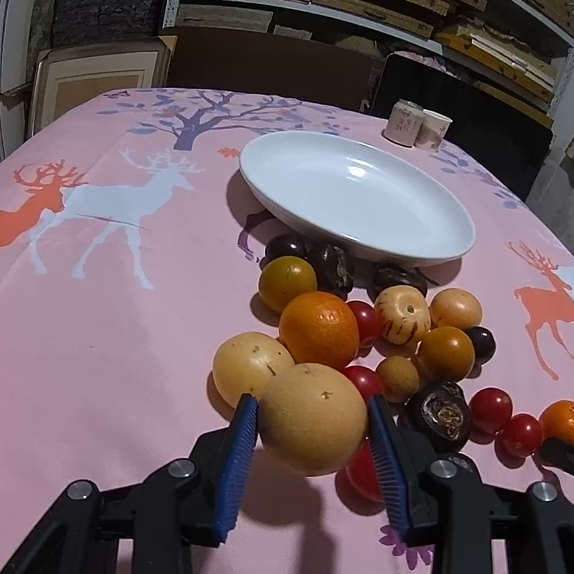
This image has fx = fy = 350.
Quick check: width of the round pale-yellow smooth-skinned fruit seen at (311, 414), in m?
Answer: 0.036m
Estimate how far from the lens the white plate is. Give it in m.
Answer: 0.367m
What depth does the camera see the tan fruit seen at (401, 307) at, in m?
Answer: 0.218m
